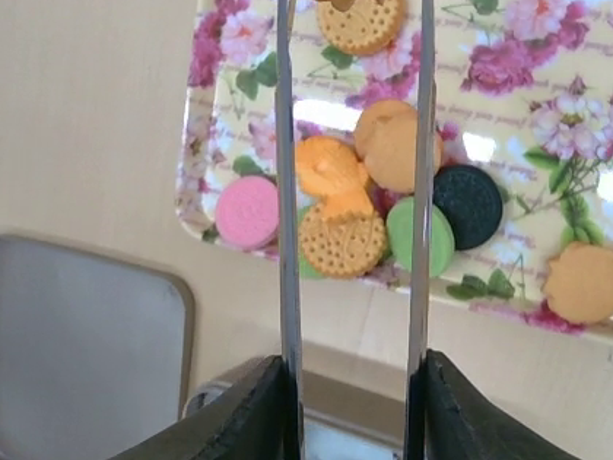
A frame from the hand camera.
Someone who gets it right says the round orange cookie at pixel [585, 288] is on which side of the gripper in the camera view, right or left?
right
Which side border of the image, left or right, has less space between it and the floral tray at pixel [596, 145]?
right
